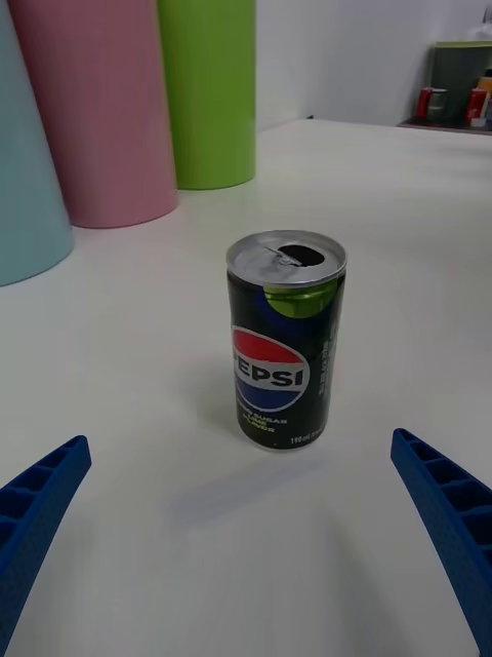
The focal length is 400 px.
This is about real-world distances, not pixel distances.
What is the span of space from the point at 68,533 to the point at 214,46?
518 mm

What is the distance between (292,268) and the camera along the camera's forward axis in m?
0.169

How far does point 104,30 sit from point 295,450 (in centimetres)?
40.2

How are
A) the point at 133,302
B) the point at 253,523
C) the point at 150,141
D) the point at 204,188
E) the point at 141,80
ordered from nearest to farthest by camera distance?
the point at 253,523, the point at 133,302, the point at 141,80, the point at 150,141, the point at 204,188

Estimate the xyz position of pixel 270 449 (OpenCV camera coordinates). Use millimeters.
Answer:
(14, 63, 215)

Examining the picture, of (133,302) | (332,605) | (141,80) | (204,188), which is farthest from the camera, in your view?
(204,188)

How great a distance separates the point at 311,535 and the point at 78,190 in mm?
427

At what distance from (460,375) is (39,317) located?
317 millimetres

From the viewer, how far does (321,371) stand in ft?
0.615

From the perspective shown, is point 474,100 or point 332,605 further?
point 474,100

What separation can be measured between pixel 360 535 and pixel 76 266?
35.0 cm

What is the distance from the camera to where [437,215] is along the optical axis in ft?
1.532

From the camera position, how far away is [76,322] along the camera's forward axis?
0.320m

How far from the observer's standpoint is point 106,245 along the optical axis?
0.437 metres

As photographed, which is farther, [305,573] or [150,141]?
[150,141]

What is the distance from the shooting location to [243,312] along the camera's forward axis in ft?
0.558

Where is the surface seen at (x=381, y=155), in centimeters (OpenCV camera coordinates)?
(23.4, -29.8, 68.2)

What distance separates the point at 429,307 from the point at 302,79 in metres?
0.820

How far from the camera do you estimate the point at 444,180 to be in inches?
22.44

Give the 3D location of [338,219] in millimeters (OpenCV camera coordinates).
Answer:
(109, -129, 466)

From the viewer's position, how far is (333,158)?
68.3 centimetres

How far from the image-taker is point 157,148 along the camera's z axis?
17.97 inches

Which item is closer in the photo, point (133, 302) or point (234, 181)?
point (133, 302)
